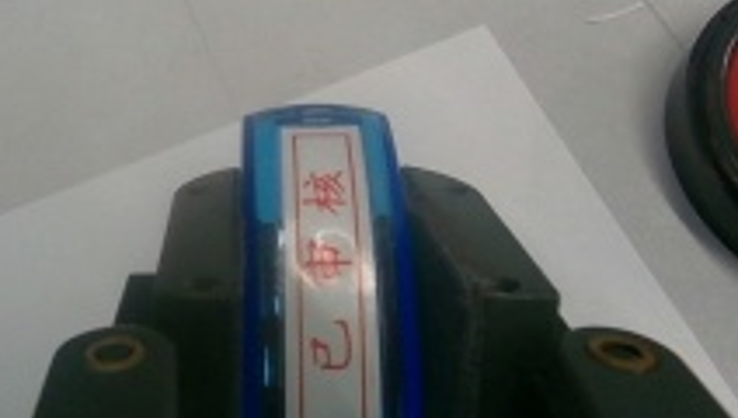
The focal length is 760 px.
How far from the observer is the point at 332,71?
0.162 metres

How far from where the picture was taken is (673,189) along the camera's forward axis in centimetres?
15.5

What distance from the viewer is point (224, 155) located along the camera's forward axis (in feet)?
0.501

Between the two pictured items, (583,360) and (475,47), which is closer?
(583,360)

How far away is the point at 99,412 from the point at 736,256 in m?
0.125

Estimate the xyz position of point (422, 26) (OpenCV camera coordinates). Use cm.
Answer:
(1.1, -4.0, 16.8)

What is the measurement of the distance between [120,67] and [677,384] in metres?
0.129

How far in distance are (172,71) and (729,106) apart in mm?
109

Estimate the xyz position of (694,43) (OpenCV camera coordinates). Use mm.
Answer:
(62, -32, 156)

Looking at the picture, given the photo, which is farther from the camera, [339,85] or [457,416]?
[339,85]

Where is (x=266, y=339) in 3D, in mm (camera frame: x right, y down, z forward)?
(-12, 15, 86)

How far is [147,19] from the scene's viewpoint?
0.165m

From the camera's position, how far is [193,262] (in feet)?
0.265

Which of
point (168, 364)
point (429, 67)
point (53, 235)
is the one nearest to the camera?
point (168, 364)

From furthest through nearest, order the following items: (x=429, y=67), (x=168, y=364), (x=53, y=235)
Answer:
1. (x=429, y=67)
2. (x=53, y=235)
3. (x=168, y=364)

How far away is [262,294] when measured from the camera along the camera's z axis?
87 mm

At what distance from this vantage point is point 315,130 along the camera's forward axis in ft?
0.321

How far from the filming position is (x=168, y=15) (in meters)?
0.166

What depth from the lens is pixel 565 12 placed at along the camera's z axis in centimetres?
17.1

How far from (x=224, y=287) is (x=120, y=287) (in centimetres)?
7.1

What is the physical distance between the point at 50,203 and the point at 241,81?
0.048 metres

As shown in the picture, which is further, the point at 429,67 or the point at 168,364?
the point at 429,67
